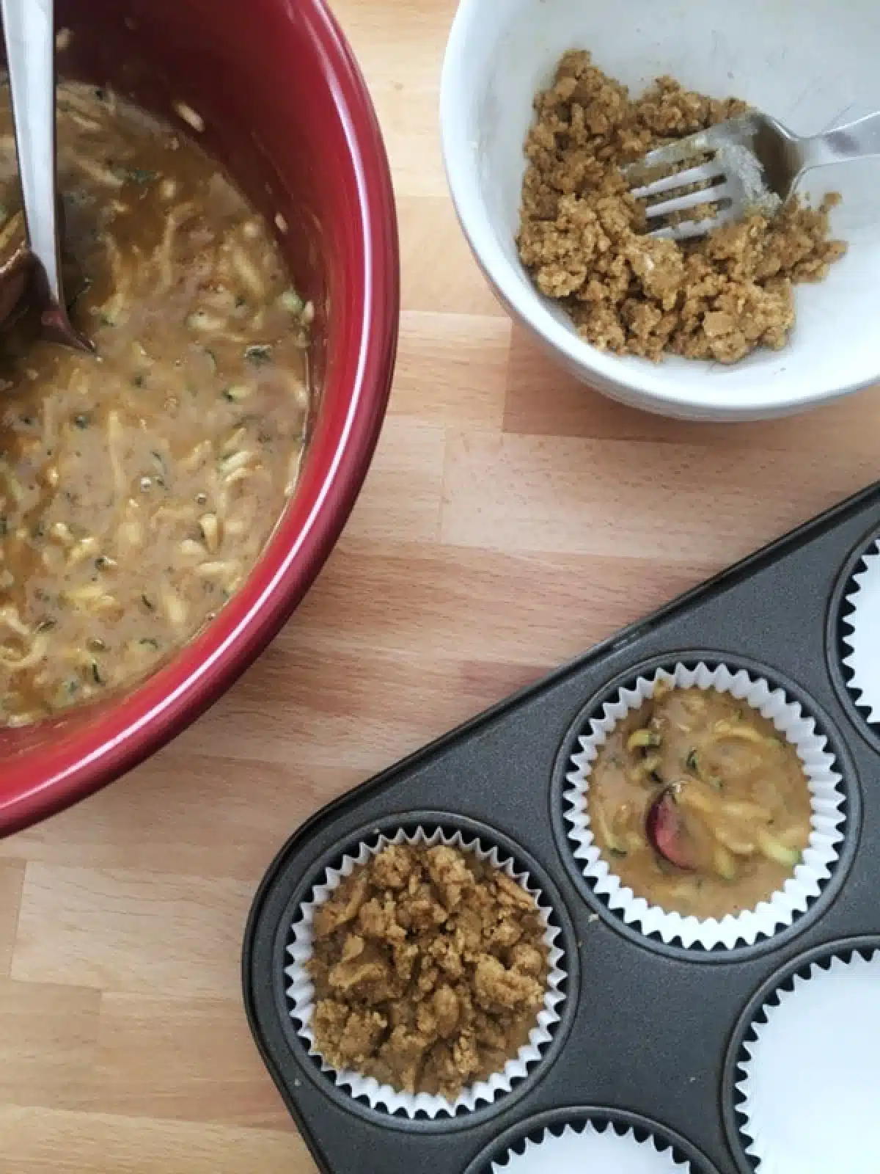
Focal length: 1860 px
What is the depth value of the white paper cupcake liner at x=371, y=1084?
18.2 inches

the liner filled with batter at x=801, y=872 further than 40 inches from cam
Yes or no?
No

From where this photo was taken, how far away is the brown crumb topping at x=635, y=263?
17.4 inches

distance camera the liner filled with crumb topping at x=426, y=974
18.4 inches

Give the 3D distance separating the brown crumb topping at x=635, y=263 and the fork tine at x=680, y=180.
0.9 inches

